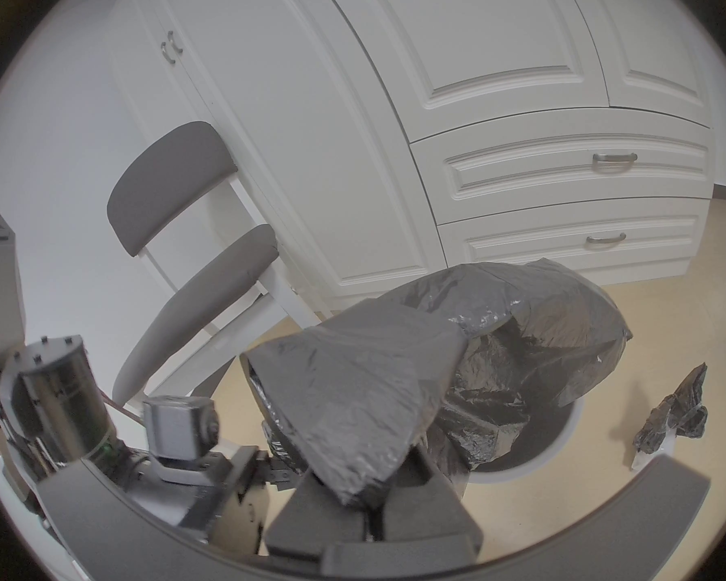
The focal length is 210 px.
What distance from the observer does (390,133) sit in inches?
13.18

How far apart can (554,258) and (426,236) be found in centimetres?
31.6

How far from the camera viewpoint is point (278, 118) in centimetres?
35.9

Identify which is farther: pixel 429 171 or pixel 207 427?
pixel 429 171

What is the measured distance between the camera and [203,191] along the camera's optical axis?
1.388 feet

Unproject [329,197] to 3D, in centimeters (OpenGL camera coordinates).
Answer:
(-7.9, 22.2, -47.3)

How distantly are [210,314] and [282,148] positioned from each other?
0.41 metres

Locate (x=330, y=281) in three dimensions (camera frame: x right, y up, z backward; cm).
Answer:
(-10.8, 3.1, -69.7)

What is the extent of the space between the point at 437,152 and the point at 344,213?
0.25m

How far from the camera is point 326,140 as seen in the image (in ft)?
1.23

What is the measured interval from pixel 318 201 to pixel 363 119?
21.8 centimetres

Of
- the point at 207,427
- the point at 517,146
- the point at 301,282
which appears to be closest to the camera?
the point at 207,427

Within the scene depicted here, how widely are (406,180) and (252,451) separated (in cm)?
46.6

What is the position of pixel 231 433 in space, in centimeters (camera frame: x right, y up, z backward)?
(-47.7, -51.3, -58.8)

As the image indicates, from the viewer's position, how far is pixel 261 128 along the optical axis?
0.38m

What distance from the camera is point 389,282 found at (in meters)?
0.62

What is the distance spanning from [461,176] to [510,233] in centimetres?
16.9

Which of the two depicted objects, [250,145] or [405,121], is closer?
[405,121]

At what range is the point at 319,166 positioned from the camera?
0.42 metres

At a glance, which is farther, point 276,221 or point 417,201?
point 276,221

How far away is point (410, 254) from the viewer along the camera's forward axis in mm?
521

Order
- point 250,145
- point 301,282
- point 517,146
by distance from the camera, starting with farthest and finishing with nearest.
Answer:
point 301,282
point 250,145
point 517,146

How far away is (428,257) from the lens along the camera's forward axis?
0.51 m
